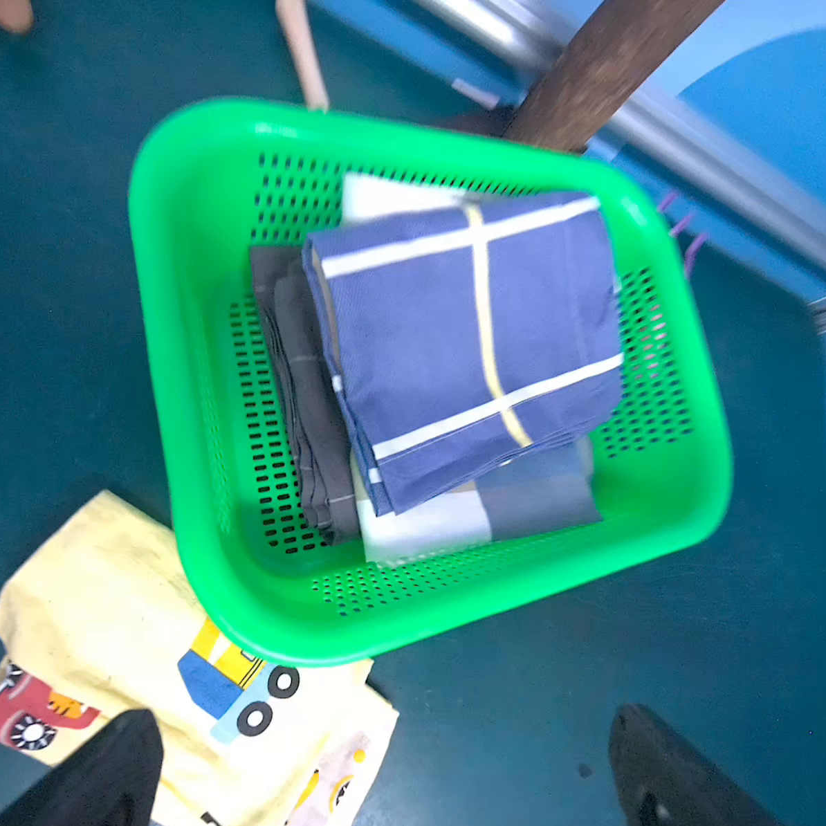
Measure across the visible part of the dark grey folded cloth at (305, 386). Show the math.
Actual size ≈ 17.3 cm
Edges: (274, 246), (340, 542)
Size in pixels = √((340 − 274)² + (542 − 246)²) = 303 px
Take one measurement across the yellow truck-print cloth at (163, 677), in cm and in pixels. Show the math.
Actual size ≈ 22.6 cm
Edges: (1, 589), (369, 790)
Size in pixels = √((369 − 1)² + (790 − 589)²) = 419 px
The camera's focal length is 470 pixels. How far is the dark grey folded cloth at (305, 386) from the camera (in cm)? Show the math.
Depth = focal length × actual size / size in pixels = 470 × 17.3 / 303 = 26.8 cm
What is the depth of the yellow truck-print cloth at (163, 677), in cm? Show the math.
Depth = focal length × actual size / size in pixels = 470 × 22.6 / 419 = 25.4 cm
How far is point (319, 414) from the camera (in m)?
0.273
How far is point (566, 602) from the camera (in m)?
0.364
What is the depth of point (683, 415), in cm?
32.7
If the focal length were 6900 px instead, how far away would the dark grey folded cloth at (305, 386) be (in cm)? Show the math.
Depth = focal length × actual size / size in pixels = 6900 × 17.3 / 303 = 394.0 cm
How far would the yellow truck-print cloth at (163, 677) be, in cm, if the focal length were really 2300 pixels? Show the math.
Depth = focal length × actual size / size in pixels = 2300 × 22.6 / 419 = 124.1 cm
